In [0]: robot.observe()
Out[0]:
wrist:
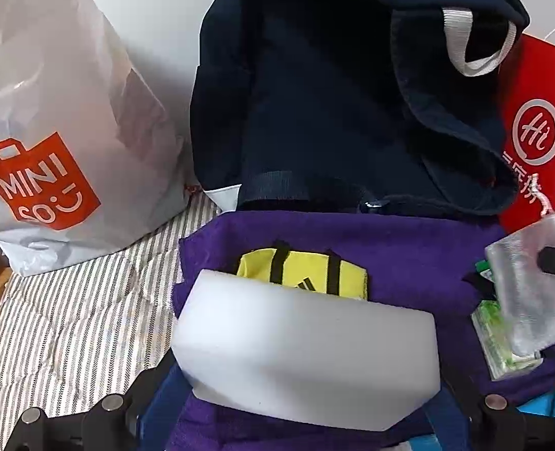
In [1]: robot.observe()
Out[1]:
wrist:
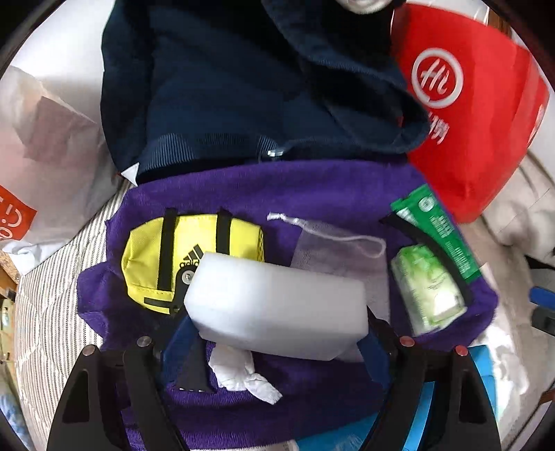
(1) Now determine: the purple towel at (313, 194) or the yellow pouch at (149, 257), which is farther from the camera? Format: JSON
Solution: {"answer": "purple towel"}
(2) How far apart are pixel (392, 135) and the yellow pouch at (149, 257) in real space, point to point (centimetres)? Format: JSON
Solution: {"answer_cm": 26.2}
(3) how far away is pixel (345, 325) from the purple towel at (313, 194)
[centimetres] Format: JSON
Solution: {"answer_cm": 15.0}
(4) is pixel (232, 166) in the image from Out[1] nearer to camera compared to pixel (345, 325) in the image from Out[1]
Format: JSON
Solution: {"answer": false}
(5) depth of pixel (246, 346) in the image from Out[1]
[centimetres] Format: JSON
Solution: {"answer_cm": 10.9}
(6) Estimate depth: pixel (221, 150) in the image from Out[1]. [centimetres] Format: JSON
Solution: {"answer_cm": 17.7}
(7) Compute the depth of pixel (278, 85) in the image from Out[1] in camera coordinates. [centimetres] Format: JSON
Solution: {"answer_cm": 19.9}
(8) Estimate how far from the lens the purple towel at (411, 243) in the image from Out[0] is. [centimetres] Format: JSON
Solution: {"answer_cm": 31.1}
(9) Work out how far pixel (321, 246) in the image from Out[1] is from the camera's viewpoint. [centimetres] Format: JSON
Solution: {"answer_cm": 17.3}
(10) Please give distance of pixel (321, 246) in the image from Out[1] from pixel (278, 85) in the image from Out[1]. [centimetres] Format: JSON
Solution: {"answer_cm": 18.9}
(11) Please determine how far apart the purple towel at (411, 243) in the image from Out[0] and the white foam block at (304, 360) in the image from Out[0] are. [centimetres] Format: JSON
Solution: {"answer_cm": 26.7}
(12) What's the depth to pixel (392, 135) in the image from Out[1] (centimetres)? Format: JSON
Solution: {"answer_cm": 18.7}
